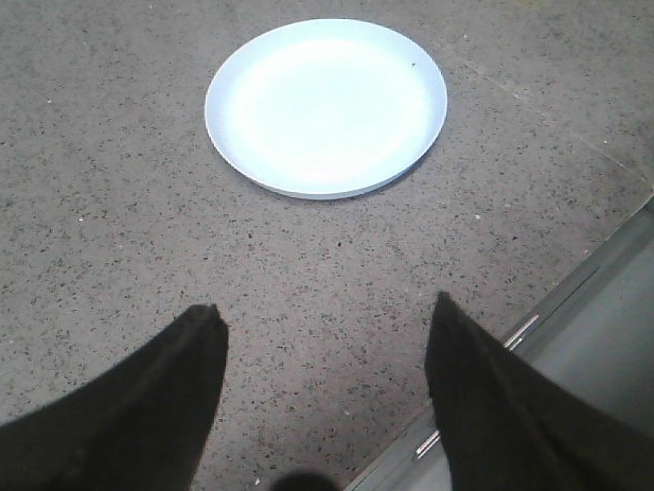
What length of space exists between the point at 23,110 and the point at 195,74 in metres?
0.14

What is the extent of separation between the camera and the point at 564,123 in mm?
390

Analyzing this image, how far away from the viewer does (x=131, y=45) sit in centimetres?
46.7

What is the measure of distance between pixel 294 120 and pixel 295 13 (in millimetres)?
140

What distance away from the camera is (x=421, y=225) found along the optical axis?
0.35 meters

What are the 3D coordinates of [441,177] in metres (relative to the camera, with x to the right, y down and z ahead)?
(0.082, -0.049, 0.371)

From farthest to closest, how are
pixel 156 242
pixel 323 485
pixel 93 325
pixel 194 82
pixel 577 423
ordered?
pixel 194 82 > pixel 156 242 > pixel 93 325 > pixel 323 485 > pixel 577 423

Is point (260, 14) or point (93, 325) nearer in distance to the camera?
point (93, 325)

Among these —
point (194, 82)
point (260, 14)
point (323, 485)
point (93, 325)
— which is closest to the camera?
point (323, 485)

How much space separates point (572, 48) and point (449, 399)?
41.8 cm

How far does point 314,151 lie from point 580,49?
9.56 inches

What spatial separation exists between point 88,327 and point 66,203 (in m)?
0.10

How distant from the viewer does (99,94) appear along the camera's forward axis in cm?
43.5

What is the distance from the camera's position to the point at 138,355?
0.09 metres

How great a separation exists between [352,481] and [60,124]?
347mm

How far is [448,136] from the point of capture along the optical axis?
1.280 ft

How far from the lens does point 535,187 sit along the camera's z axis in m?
0.36

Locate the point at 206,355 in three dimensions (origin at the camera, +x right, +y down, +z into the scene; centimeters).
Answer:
(-2.5, 2.3, 10.9)

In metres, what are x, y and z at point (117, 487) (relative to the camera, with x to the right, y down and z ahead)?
(-0.029, 0.034, 0.075)

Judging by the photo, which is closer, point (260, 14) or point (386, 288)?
point (386, 288)

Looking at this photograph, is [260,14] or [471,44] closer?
[471,44]

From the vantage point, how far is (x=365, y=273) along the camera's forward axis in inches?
13.23

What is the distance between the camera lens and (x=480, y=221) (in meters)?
0.35
